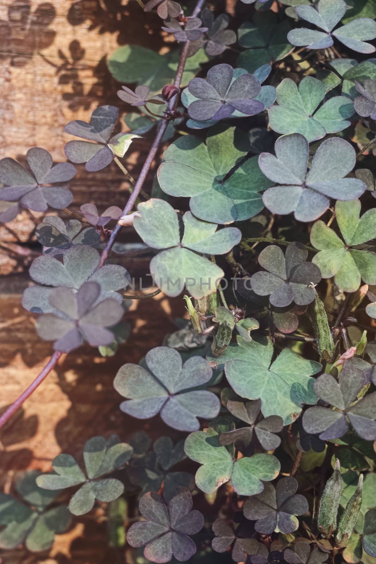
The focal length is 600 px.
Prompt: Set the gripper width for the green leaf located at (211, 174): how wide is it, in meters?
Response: Looks like 0.021 meters.

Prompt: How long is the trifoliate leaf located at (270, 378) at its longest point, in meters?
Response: About 0.019 meters.

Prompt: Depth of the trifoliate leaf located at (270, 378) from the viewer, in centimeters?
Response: I'd estimate 10.9 centimeters.

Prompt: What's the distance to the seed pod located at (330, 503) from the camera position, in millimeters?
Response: It's roughly 106 millimeters from the lens.

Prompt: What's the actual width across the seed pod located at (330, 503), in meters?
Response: About 0.003 meters, judging by the image.

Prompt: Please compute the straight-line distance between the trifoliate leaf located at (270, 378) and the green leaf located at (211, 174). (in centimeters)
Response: roughly 4.0 centimeters

